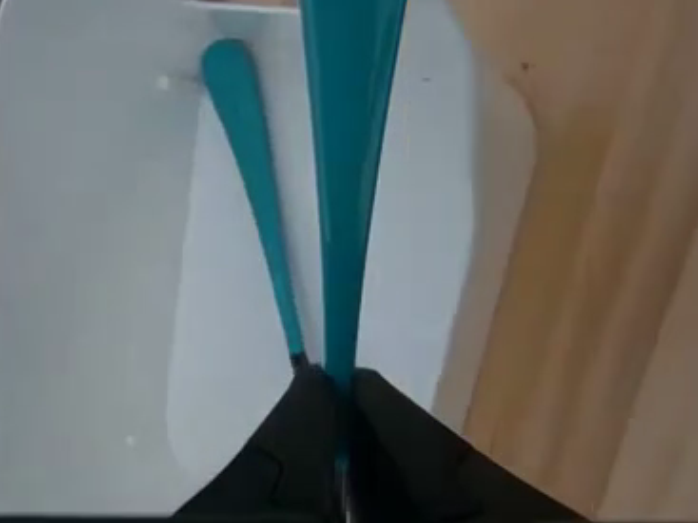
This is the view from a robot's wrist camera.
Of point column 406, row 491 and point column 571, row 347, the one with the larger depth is point column 571, row 347.
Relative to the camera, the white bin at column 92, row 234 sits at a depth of 7.9 inches.
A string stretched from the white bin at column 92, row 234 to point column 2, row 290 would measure 1.4 inches.
